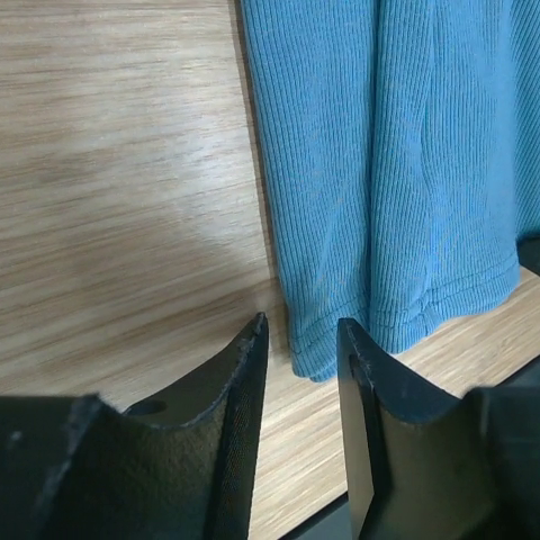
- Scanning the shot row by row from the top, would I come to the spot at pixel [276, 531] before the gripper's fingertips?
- no
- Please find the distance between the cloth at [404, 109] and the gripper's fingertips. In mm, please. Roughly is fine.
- about 79mm
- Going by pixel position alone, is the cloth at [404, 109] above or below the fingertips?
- above
